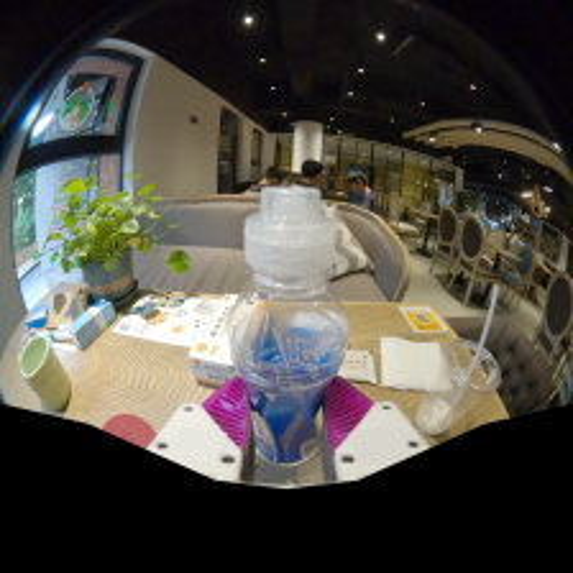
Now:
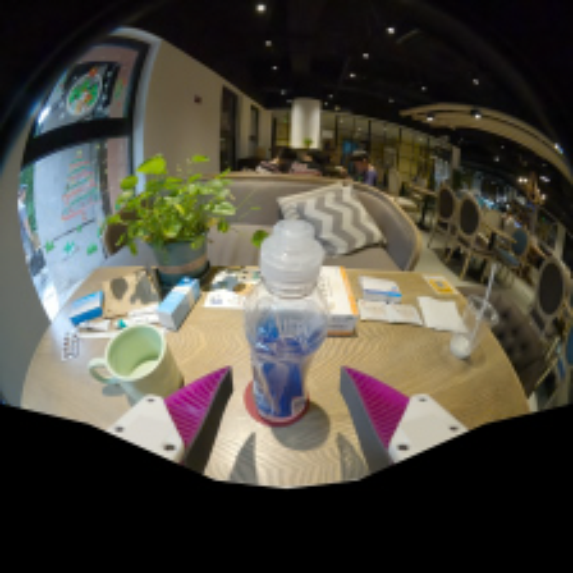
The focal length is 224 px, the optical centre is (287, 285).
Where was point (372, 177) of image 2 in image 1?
[368, 200]
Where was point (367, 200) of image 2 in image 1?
[353, 221]
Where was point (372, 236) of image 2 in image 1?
[356, 261]
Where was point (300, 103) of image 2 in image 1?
[302, 126]
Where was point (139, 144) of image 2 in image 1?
[129, 163]
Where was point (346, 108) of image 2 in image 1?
[349, 132]
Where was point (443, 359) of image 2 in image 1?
hidden
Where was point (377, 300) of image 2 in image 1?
hidden
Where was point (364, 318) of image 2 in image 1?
hidden
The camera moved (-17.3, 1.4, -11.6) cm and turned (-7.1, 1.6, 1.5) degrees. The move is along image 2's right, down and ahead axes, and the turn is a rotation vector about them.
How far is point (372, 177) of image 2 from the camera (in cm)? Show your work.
Match in image 1: (368, 200)
Lens distortion: too large to triangulate
Depth ≈ 226.8 cm
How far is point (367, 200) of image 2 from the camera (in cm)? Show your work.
Match in image 1: (353, 221)
Lens distortion: too large to triangulate
Depth ≈ 131.2 cm
